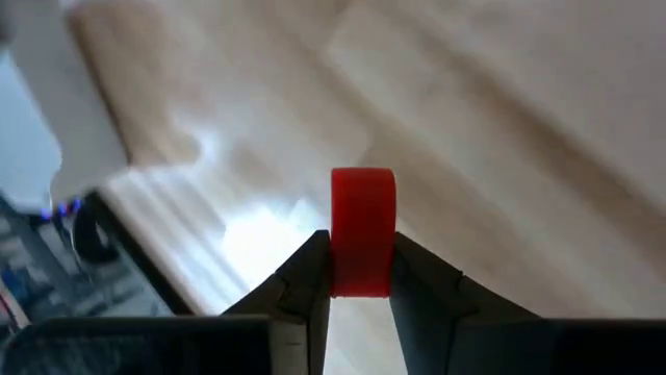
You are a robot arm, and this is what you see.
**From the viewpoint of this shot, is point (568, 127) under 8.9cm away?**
Nope.

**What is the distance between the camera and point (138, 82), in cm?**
29.5

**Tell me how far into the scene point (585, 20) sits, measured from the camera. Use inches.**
4.5

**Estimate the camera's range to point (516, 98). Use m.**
0.135

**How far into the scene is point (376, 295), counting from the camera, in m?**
0.097

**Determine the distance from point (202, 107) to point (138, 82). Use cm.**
8.8

